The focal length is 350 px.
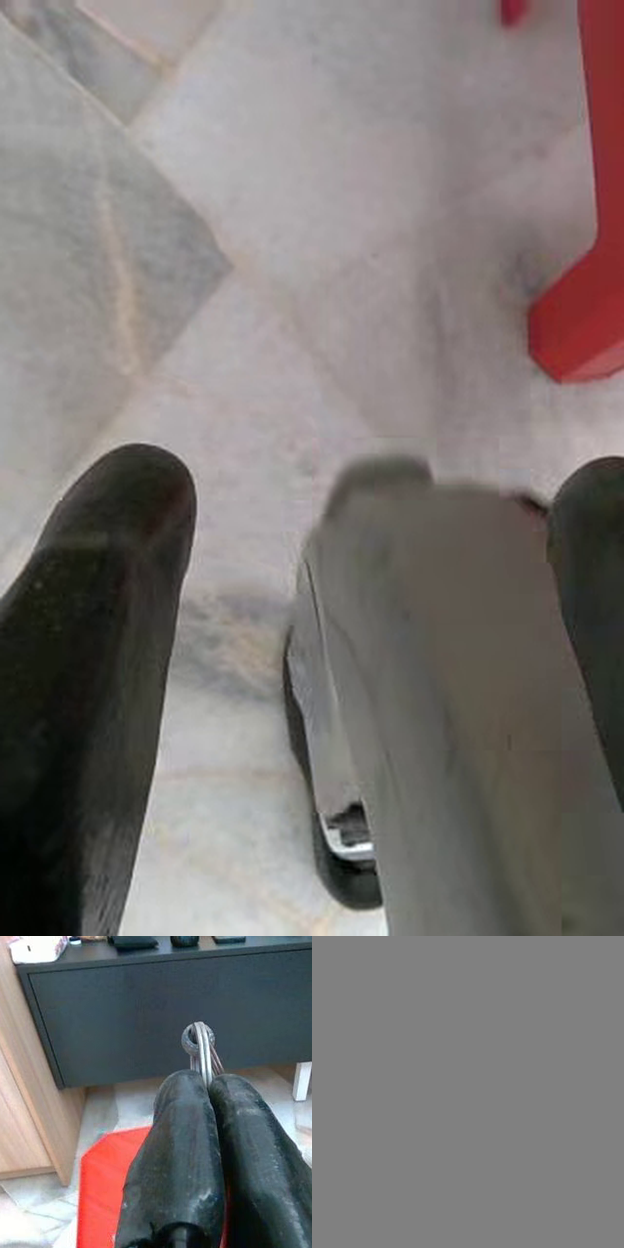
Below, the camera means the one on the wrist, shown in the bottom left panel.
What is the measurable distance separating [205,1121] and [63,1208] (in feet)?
3.221

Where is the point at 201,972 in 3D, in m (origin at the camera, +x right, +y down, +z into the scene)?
(0.114, -0.297, 0.845)

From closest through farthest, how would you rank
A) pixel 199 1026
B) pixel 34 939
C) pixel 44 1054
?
pixel 199 1026 → pixel 34 939 → pixel 44 1054

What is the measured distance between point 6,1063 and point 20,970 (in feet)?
0.739

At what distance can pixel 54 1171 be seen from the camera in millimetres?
1037

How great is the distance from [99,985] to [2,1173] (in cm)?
57.1

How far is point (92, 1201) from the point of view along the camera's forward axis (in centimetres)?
40.4

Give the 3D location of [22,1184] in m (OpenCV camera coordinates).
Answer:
(-0.387, 0.272, 1.045)

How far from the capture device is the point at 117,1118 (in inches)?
49.18

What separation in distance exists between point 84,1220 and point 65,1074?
2.160 feet

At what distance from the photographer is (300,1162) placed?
2.35 inches

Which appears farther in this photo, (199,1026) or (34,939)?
(34,939)

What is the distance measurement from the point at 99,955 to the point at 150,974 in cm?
13.3

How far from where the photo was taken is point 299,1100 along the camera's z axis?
1200 millimetres

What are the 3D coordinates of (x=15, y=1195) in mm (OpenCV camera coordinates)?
(-395, 294, 1016)

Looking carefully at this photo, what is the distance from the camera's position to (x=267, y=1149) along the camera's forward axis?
0.059 meters

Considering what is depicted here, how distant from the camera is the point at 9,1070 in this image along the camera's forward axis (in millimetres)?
777

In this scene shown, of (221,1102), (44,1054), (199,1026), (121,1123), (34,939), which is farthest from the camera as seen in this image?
(121,1123)

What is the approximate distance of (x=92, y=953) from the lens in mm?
862

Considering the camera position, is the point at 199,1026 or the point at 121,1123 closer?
the point at 199,1026

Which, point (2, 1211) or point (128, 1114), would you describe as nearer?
point (2, 1211)

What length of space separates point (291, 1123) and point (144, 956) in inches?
27.91

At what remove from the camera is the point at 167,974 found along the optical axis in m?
0.848
